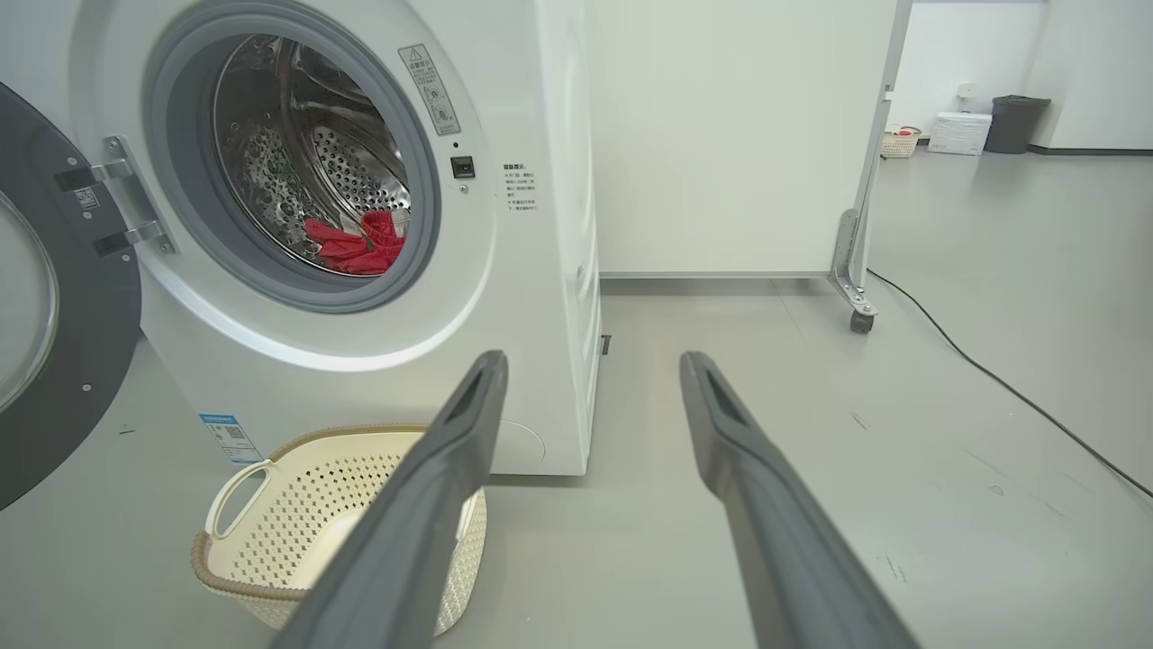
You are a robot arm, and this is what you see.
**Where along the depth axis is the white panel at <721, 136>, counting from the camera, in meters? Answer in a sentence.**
Looking through the camera, the white panel at <721, 136> is about 0.923 meters away.

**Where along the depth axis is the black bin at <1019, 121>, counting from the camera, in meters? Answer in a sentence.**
Looking through the camera, the black bin at <1019, 121> is about 2.164 meters away.

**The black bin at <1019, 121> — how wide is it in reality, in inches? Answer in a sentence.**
In reality, the black bin at <1019, 121> is 8.4 inches wide.

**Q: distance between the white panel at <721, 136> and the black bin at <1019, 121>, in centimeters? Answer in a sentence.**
The white panel at <721, 136> and the black bin at <1019, 121> are 246.9 centimeters apart.

